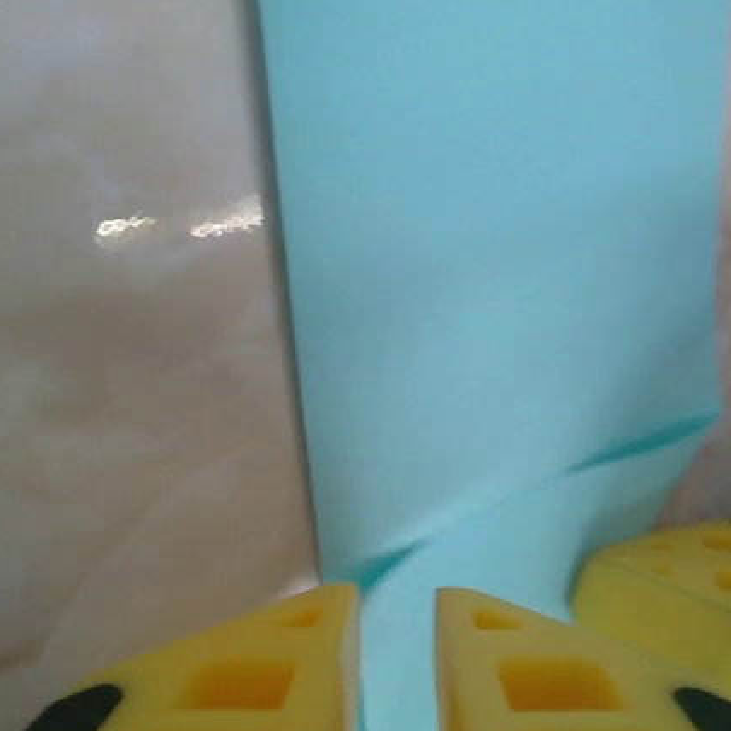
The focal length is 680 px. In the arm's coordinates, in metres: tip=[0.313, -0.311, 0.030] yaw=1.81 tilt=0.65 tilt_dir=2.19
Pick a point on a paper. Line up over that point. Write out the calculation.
Paper: pixel (491, 265)
Spot straight below the gripper: (345, 573)
Gap right in the image ~ 0.027 m
Gap up in the image ~ 0.047 m
Image right, in the arm's axes = (cos(yaw), sin(yaw)) = (cos(1.81), sin(1.81)) = (-0.237, 0.972)
Image up, in the arm's axes = (-sin(yaw), cos(yaw)) = (-0.972, -0.237)
Move = gap right * image right + gap up * image up = 0.027 * (-0.237, 0.972) + 0.047 * (-0.972, -0.237) = (-0.052, 0.015) m
Target = tip + move = (0.313, -0.311) + (-0.052, 0.015) = (0.261, -0.296) m
Distance to move = sqrt((-0.052)**2 + 0.015**2) = 0.054 m
Lined up to begin with (within 0.02 m)? 0.054 >= 0.02, so no
